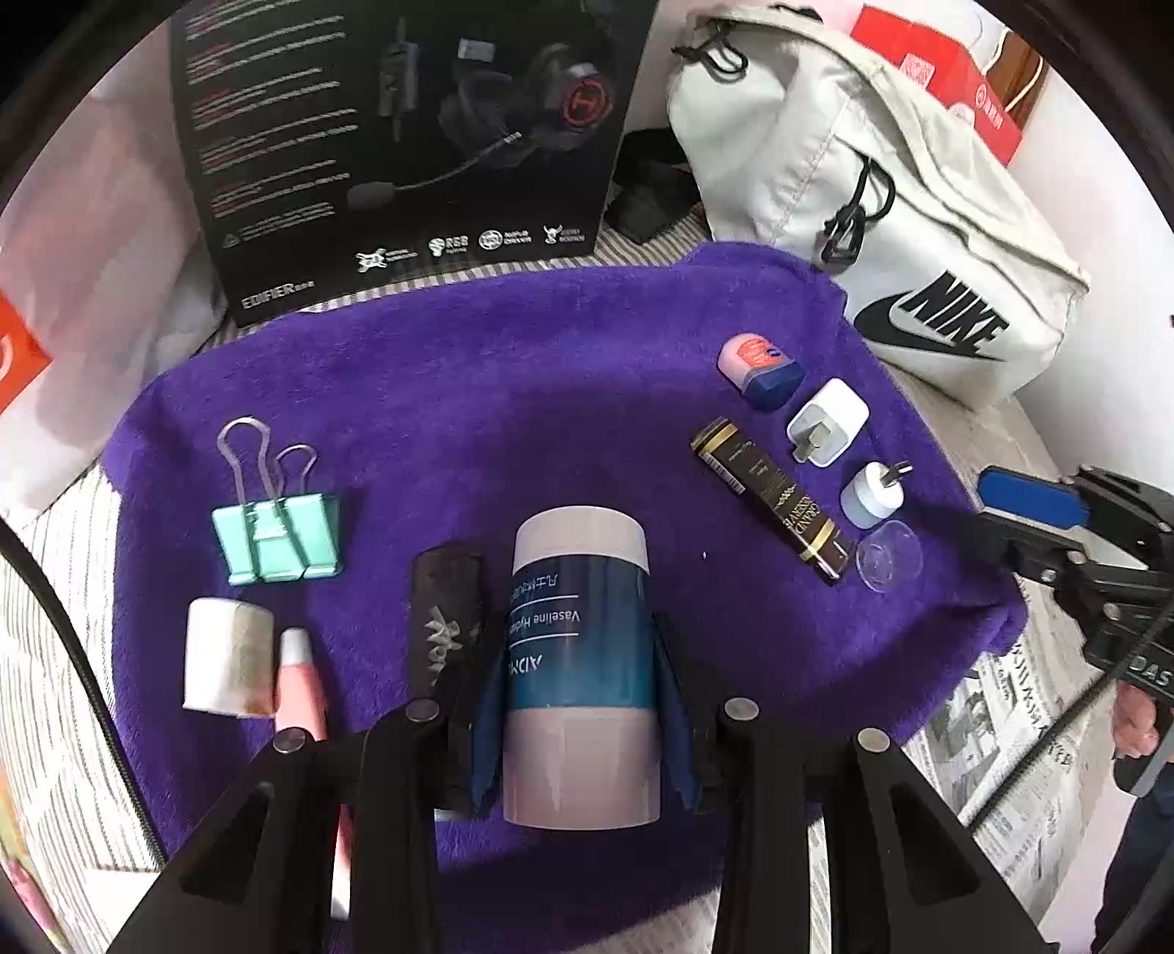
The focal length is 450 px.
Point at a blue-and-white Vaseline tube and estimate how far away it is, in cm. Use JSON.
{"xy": [580, 759], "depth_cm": 8.2}
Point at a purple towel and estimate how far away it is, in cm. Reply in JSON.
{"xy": [458, 412], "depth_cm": 16.3}
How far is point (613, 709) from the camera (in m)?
0.086
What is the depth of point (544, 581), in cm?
10.0
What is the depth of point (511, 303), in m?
0.162
